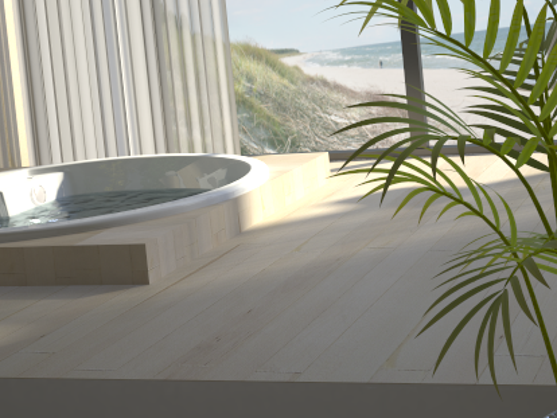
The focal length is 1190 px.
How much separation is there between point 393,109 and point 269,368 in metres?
13.1

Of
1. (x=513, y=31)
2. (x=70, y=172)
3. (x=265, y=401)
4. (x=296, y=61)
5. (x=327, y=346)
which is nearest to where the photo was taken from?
(x=513, y=31)

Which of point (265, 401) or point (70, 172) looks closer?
point (265, 401)

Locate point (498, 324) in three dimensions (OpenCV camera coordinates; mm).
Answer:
(529, 276, 2898)

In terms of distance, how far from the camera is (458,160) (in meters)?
5.35

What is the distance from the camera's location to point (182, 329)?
125 inches

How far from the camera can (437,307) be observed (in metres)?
3.10

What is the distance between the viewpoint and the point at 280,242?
4077 mm

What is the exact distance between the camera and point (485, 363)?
8.65 feet

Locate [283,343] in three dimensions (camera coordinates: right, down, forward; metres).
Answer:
(0.01, 0.32, 2.96)

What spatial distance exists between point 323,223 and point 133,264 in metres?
0.85

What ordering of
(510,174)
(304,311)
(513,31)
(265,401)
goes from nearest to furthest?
(513,31) < (265,401) < (304,311) < (510,174)

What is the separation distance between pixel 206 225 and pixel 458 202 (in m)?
2.46

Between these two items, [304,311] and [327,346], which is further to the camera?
[304,311]

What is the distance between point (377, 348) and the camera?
9.28 ft

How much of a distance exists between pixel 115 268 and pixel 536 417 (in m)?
1.64

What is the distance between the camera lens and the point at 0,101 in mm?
6074

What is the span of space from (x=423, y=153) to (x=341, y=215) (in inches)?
49.6

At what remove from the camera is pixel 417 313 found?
3.07m

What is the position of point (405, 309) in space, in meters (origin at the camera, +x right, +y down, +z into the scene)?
(0.33, 0.26, 3.12)

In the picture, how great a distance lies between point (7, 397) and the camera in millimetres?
2957

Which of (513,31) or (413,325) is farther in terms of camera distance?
(413,325)

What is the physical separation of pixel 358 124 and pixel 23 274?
8.33 ft
